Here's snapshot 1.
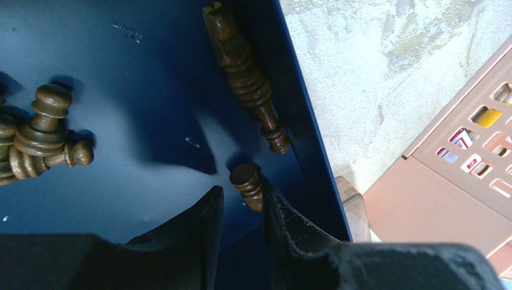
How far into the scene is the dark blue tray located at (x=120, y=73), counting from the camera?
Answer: 11.1 centimeters
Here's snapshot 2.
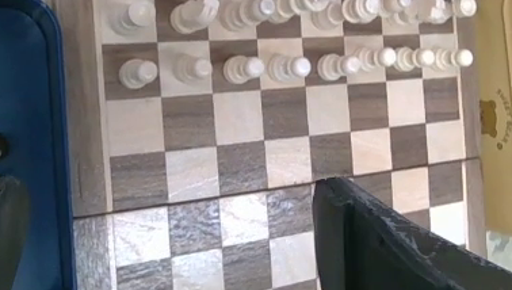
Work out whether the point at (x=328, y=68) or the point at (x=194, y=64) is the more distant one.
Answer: The point at (x=328, y=68)
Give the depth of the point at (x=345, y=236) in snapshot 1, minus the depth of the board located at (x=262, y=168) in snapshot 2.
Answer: -19.9 centimeters
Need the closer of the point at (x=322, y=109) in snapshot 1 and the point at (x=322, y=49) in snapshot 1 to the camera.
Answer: The point at (x=322, y=49) in snapshot 1
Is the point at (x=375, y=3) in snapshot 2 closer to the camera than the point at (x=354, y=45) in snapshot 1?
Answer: Nope
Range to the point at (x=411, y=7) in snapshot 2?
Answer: 36.6 centimeters
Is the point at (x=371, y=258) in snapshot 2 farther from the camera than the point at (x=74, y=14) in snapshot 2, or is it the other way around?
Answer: The point at (x=74, y=14) in snapshot 2
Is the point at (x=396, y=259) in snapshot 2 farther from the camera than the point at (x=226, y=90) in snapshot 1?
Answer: Nope
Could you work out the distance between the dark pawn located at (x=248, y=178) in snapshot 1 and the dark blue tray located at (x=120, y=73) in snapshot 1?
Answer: 8.2 centimeters
